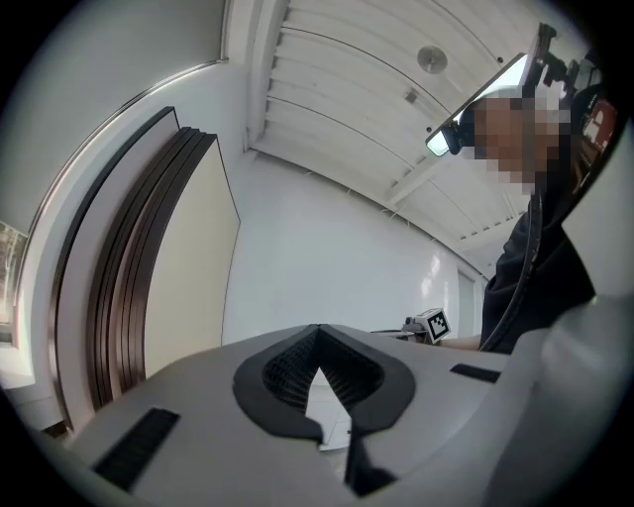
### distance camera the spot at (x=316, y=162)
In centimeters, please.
The depth is 172.7 centimeters.

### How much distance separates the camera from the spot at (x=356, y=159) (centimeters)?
It's 166.7 centimeters away.

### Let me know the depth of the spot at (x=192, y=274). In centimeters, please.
I'd estimate 60.8 centimeters.

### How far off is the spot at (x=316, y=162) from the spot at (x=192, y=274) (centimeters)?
Approximately 178.0 centimeters.

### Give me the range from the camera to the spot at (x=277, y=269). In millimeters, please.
About 1381 millimeters from the camera.

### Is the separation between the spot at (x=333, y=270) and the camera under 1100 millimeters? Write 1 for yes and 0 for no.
0

